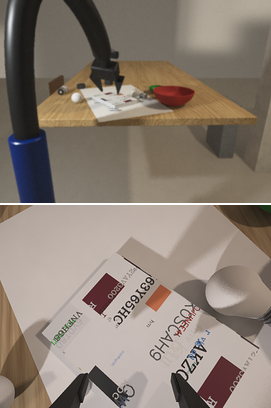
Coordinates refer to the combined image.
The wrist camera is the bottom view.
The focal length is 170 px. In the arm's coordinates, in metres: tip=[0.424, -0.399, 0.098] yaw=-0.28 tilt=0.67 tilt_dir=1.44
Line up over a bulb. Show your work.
Bulb: at (239, 293)
Spot straight below the gripper: (133, 373)
Error right in the picture ≈ 0.091 m
Error up in the picture ≈ 0.064 m
Picture right, in the arm's axes = (cos(yaw), sin(yaw)) = (cos(-0.28), sin(-0.28)) = (0.961, -0.276)
Picture up, in the arm's axes = (-sin(yaw), cos(yaw)) = (0.276, 0.961)
Move = error right * picture right + error up * picture up = 0.091 * (0.961, -0.276) + 0.064 * (0.276, 0.961) = (0.105, 0.036) m
New position = tip + move = (0.424, -0.399) + (0.105, 0.036) = (0.529, -0.363) m
Distance to move = sqrt(0.105^2 + 0.036^2) = 0.111 m
Lined up to begin with (within 0.02 m)? 0.111 >= 0.02, so no
